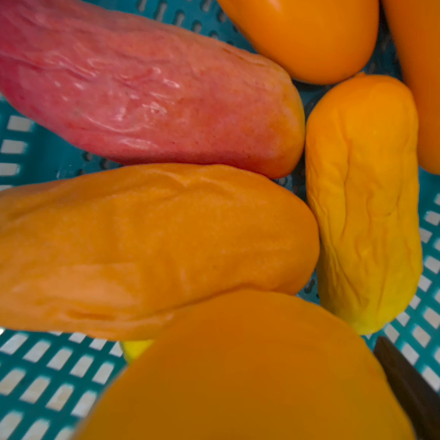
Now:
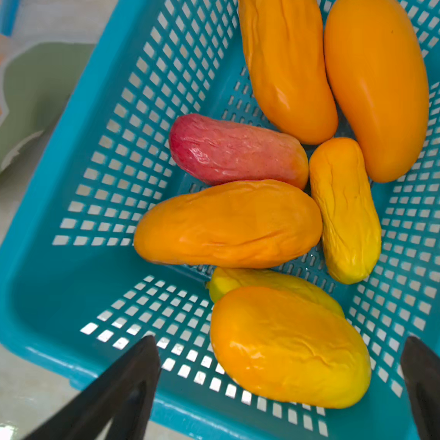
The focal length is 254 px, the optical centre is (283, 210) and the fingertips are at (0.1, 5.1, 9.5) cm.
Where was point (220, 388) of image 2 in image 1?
out of view
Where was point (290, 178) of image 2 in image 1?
[266, 157]
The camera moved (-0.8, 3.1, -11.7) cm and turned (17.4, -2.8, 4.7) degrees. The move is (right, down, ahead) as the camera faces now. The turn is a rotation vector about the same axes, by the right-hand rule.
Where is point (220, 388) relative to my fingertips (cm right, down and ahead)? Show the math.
In image 1: out of view, so can't triangulate
Depth ≈ 15.5 cm
Right of the camera ≈ -3.8 cm
Down from the camera ≈ 10.2 cm
From the fingertips = (right, down, depth) − fingertips = (-3.8, 10.2, 15.5) − (0.1, 5.1, 9.5) = (-3.9, 5.1, 6.0) cm
Between the fingers? no
